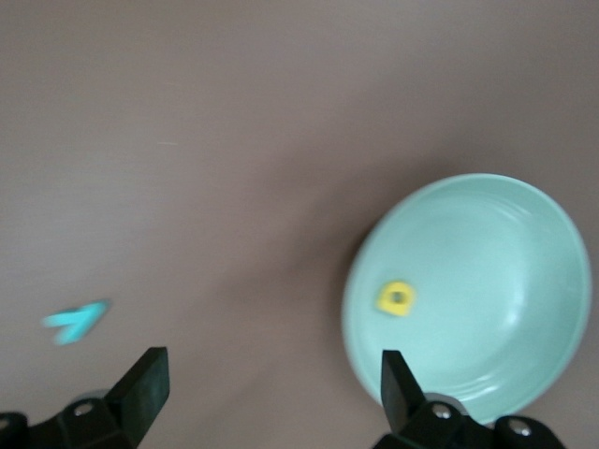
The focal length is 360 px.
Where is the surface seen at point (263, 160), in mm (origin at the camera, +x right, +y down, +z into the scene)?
(-28, -47, 262)

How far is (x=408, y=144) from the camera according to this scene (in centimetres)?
27.3

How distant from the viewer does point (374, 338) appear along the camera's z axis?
279 millimetres

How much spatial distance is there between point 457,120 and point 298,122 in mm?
123

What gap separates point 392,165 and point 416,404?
194 mm

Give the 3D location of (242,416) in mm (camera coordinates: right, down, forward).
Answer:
(-47, 152, 286)

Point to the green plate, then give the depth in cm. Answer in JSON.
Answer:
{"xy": [467, 294], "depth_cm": 29.0}

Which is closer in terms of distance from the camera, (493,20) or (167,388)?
(167,388)

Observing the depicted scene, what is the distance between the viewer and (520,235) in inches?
11.23

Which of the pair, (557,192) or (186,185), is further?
(557,192)

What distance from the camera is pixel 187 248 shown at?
26.3 cm

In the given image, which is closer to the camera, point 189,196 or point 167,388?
point 167,388

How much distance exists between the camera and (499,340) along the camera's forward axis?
30.1 centimetres

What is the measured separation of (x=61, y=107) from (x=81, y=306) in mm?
139

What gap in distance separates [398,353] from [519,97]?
0.243m

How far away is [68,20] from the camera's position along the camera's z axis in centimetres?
23.4

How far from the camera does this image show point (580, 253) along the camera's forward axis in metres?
0.278

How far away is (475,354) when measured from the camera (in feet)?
0.982
